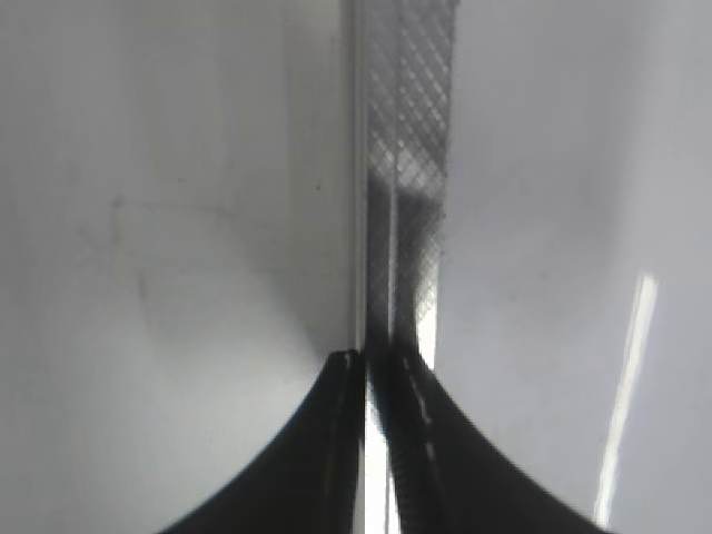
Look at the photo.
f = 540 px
Estimate depth: pixel column 284, row 266. (Unit: millimeters)
Answer: Looks like 117 mm.
Does the camera see pixel column 386, row 487 from a shorter distance than pixel column 8, row 53?
Answer: Nope
i need the depth for pixel column 2, row 166
(Unit: millimeters)
Answer: 101 mm or so.
What distance is pixel column 177, row 86 from the camera at (millimeters)?
Answer: About 98 mm.
From this vantage point, how far off is pixel column 299, row 461 (millimeters)?
Answer: I'd say 77 mm.
Determine whether pixel column 305, row 418 is located at a distance greater than 55 mm from the camera.
Answer: Yep
